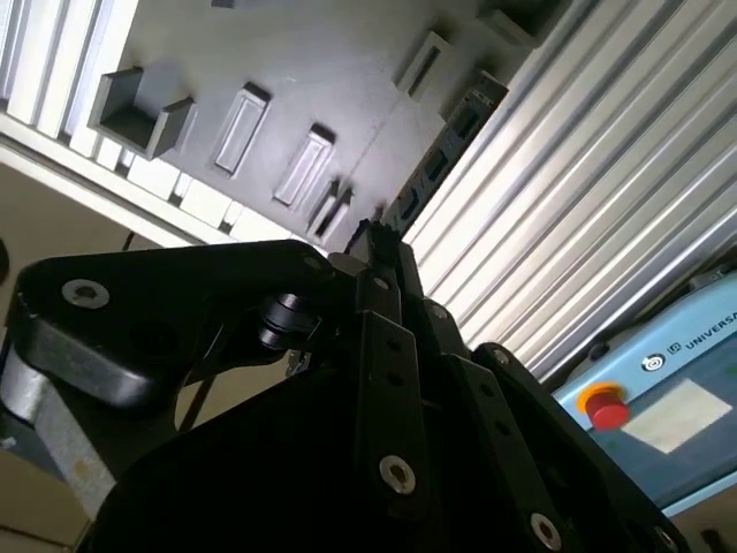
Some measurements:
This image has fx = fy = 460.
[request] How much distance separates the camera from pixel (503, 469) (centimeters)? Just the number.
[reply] 6.9
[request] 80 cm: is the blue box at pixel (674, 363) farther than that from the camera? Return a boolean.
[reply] False
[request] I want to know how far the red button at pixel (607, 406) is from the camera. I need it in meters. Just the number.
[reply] 0.339
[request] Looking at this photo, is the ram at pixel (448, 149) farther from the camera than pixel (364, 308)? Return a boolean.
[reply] True
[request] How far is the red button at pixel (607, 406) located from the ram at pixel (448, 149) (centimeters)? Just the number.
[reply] 27.5
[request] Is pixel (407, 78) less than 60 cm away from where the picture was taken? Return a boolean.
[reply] True
